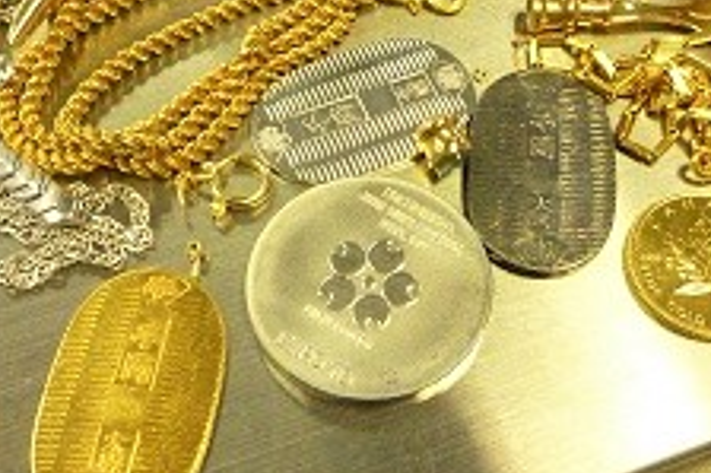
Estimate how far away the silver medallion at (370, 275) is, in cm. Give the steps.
Opposite edges: (244, 288), (495, 288)
True span ~ 3.0 cm
Span in the image = 495 - 244 = 251 px
Focal length ~ 1030 px
Depth = focal length * true span / span in the image = 1030 * 3.0 / 251 = 12.3 cm
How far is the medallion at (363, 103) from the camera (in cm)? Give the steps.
Opposite edges: (252, 141), (472, 79)
True span ~ 3.1 cm
Span in the image = sqrt((472 - 252)**2 + (141 - 79)**2) = 229 px
Depth = focal length * true span / span in the image = 1030 * 3.1 / 229 = 13.9 cm
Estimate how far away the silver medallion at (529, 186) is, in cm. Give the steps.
Opposite edges: (538, 69), (538, 277)
True span ~ 2.8 cm
Span in the image = 277 - 69 = 208 px
Depth = focal length * true span / span in the image = 1030 * 2.8 / 208 = 13.9 cm
